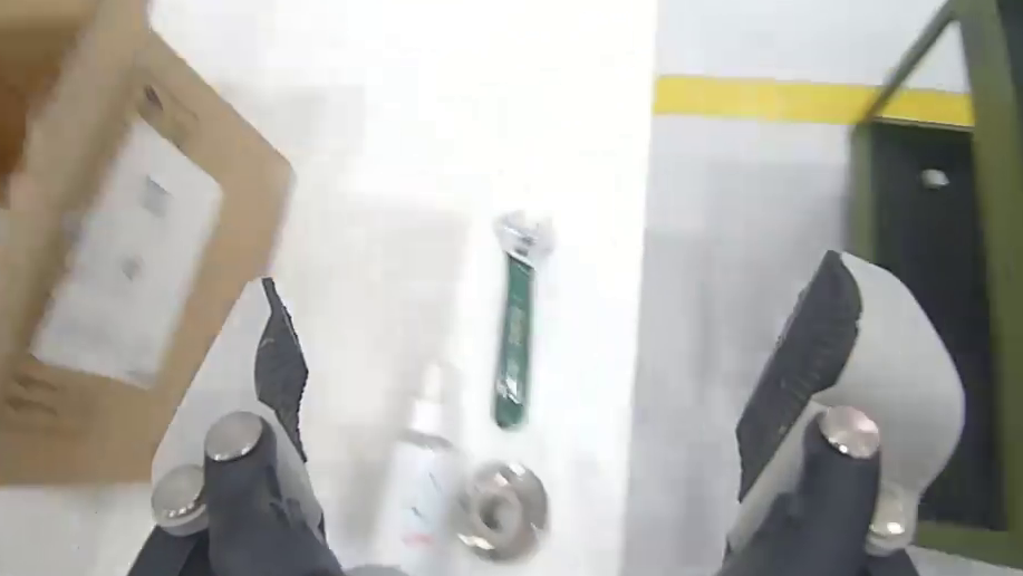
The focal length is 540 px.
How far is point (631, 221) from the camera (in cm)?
37.2
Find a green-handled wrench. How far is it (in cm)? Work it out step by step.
Position in the image: (523, 238)
Endpoints: (521, 423), (524, 212)
Span in pixels = √((524 - 521)² + (423 - 212)²) = 211 px
True span ≈ 14.4 cm
Distance = focal length × true span / span in pixels = 540 × 14.4 / 211 = 36.9 cm
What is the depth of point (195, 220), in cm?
31.9
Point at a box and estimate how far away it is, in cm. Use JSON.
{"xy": [8, 70], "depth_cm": 30.6}
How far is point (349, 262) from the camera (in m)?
0.39
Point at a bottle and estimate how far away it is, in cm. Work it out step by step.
Position in the image: (414, 512)
Endpoints: (389, 469), (454, 477)
Span in pixels = √((454 - 389)² + (477 - 469)²) = 65 px
True span ≈ 4.2 cm
Distance = focal length × true span / span in pixels = 540 × 4.2 / 65 = 34.9 cm
